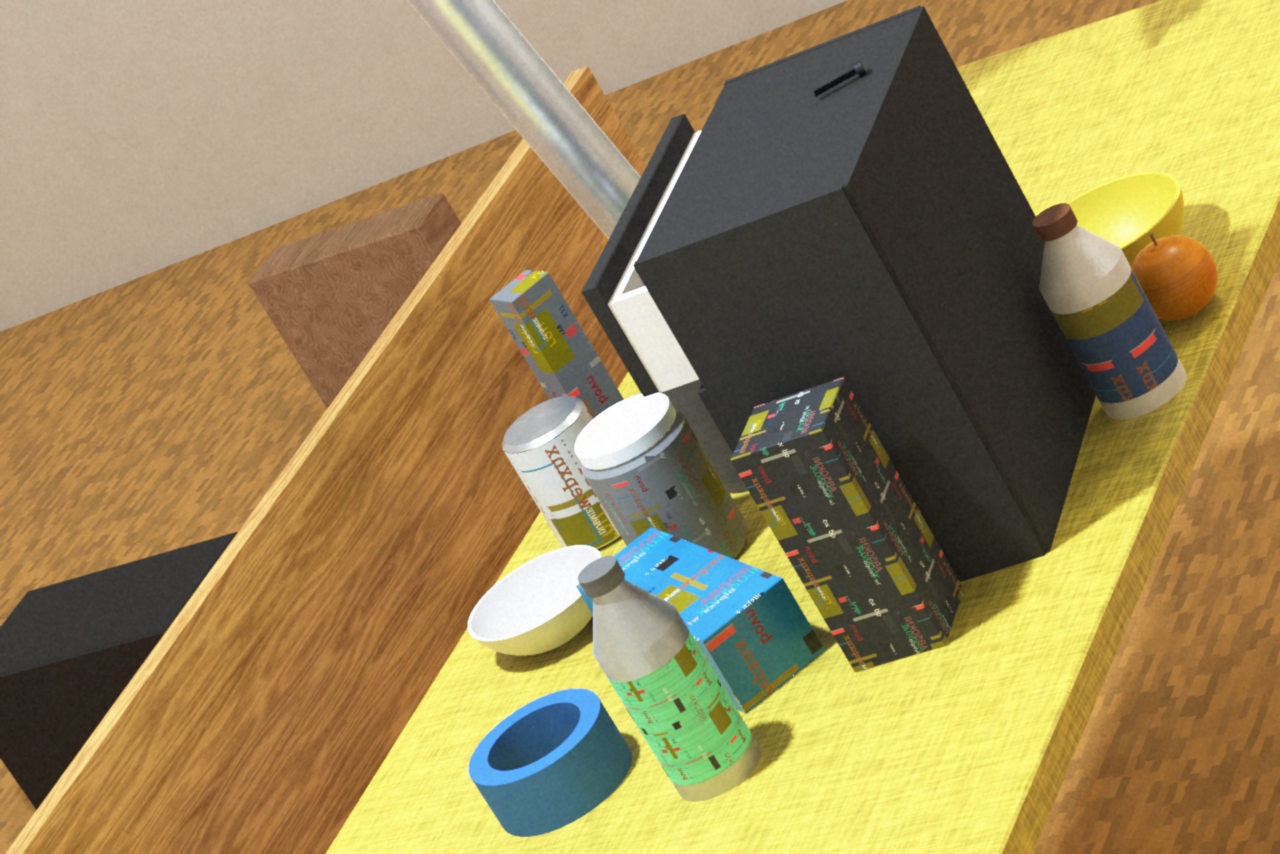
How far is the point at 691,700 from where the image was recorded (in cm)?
268.4

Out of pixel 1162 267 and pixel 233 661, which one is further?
pixel 233 661

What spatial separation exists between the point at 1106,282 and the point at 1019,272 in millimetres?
75

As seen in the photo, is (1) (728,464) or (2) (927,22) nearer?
(2) (927,22)

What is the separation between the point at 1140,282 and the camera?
116.27 inches

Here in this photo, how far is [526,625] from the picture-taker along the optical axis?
3.09m

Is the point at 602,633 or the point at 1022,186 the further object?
the point at 1022,186

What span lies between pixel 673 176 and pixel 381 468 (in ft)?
1.92

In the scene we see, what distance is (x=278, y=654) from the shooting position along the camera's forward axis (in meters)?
3.22

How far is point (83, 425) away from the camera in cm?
658.7

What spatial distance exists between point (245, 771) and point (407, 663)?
25.1 centimetres

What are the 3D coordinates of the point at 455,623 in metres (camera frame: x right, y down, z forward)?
(-0.161, 0.171, 3.429)

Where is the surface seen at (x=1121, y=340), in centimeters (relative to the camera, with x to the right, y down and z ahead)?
(34.8, -6.3, 285.0)

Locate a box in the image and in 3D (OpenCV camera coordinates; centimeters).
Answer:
(848, 525), at (14.3, 6.7, 269.6)

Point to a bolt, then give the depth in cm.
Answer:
[835, 82], 281.2 cm

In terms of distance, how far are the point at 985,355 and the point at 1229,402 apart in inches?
73.76

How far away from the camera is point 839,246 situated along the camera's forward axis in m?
2.67

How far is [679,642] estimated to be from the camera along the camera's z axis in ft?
8.78

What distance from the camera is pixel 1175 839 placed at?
152.49 inches
